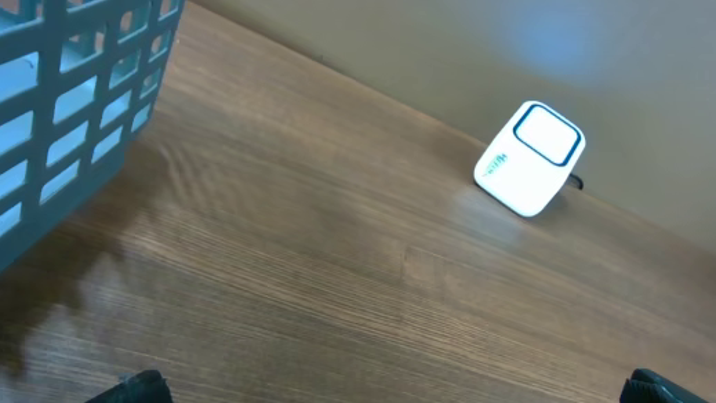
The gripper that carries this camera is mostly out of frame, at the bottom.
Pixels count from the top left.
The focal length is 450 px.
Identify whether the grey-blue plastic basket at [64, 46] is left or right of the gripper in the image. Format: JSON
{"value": "left"}

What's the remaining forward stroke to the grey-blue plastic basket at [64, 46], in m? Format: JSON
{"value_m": 0.094}

